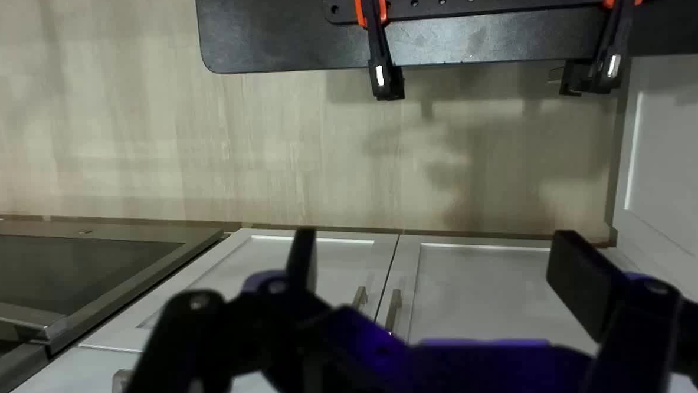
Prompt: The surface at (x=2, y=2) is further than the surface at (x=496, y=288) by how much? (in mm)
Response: 438 millimetres

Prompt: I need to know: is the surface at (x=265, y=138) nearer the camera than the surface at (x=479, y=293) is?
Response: No

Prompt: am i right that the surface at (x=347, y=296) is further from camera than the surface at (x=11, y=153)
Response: No

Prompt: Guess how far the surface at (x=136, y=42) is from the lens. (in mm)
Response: 1202 millimetres

